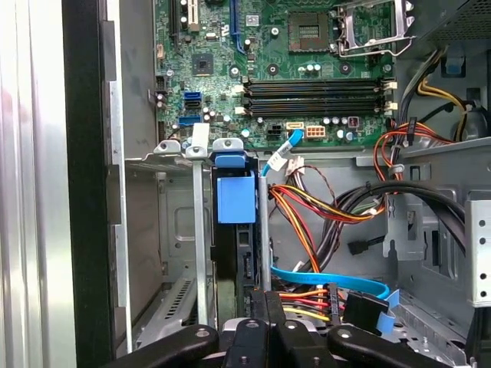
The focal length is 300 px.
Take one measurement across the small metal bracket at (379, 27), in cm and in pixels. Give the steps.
True span ≈ 6.3 cm
Edge pixels: (340, 29), (408, 27)
Span in the image = √((408 - 340)² + (29 - 27)²) = 68 px
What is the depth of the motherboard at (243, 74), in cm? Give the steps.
True span ≈ 24.7 cm
Edge pixels: (156, 74), (392, 74)
Span in the image = 392 - 156 = 236 px
Depth = focal length · true span / span in the image = 300 · 24.7 / 236 = 31.4 cm
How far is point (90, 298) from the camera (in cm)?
15.6
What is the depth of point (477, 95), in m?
0.327
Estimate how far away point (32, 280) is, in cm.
33.0
